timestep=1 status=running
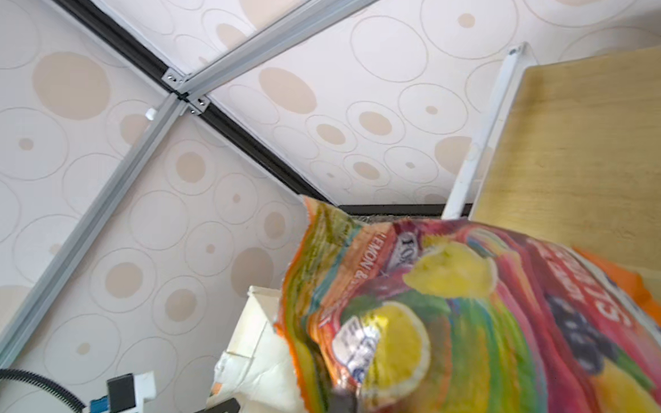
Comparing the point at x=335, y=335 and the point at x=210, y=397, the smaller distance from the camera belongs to the point at x=335, y=335.
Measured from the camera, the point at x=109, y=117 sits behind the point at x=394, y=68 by 19.0 centimeters.
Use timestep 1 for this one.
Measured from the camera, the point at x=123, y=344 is 70.9 centimeters away.
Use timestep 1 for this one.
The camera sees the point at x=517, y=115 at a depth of 26.2 centimeters.
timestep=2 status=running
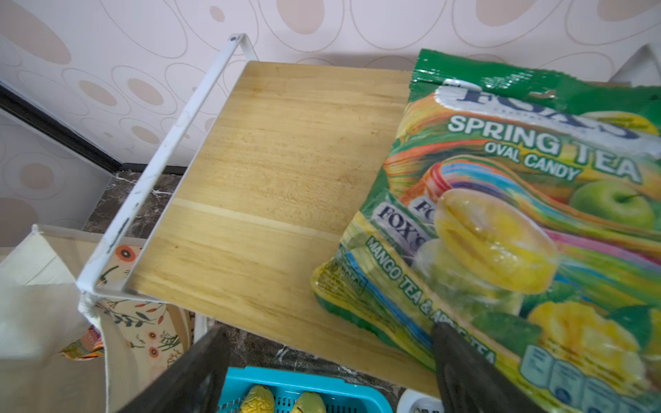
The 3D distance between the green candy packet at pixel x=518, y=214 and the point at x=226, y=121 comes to 19.9 centimeters.
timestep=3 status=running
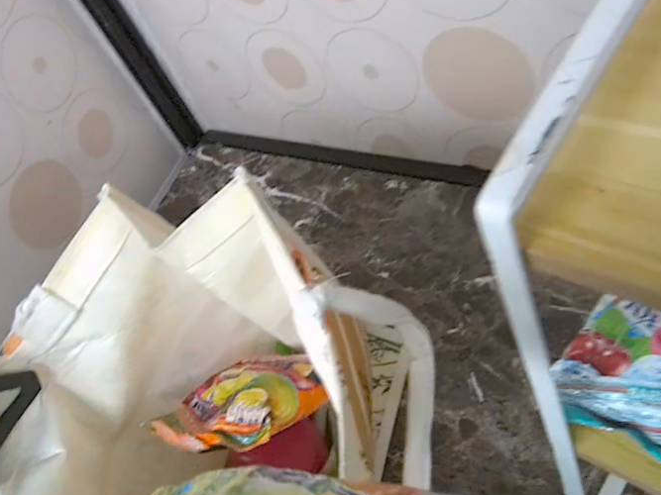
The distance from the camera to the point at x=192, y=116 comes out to 93.8 centimeters.
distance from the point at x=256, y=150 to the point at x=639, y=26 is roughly 61.8 centimeters
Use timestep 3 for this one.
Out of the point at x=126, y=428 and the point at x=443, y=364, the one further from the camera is the point at x=443, y=364.
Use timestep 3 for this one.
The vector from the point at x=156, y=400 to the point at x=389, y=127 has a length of 39.5 centimeters.
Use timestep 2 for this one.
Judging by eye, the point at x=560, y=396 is 7.7 centimeters from the camera.
